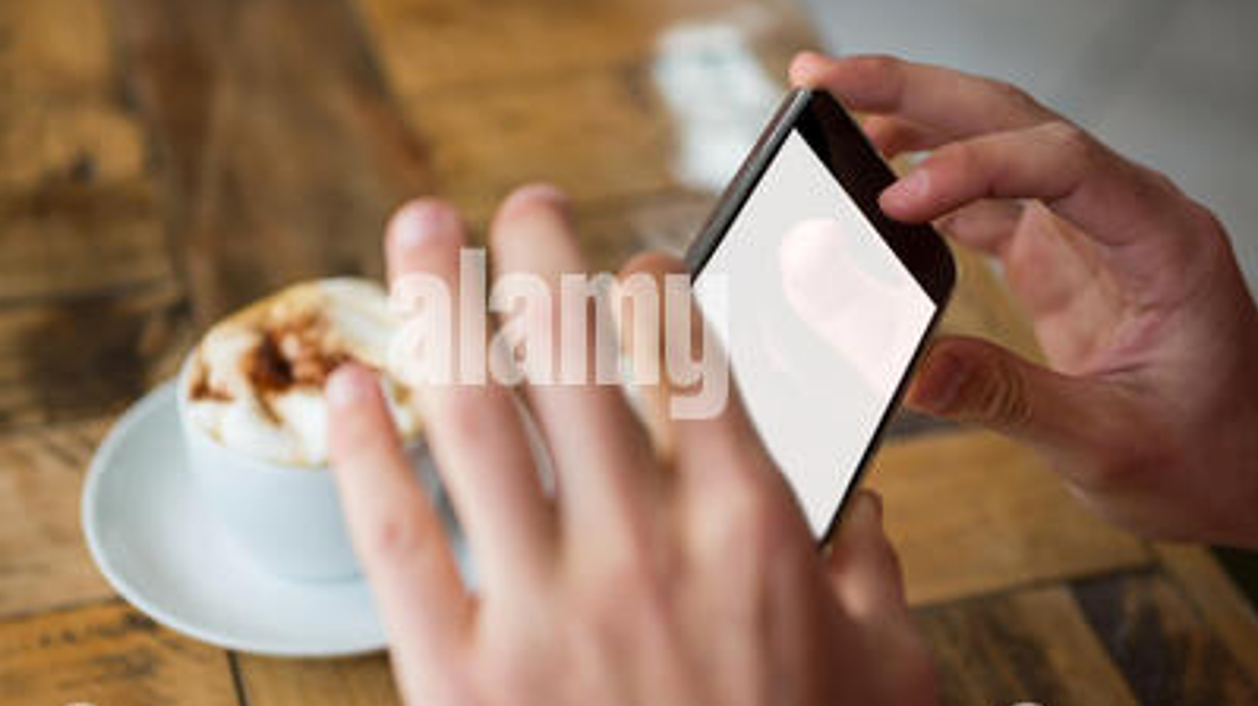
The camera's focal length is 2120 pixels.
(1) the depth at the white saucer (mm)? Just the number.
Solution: 697
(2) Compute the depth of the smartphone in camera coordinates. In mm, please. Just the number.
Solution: 648
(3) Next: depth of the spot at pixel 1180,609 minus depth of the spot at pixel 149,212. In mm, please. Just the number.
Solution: -138
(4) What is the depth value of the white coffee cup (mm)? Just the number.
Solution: 662
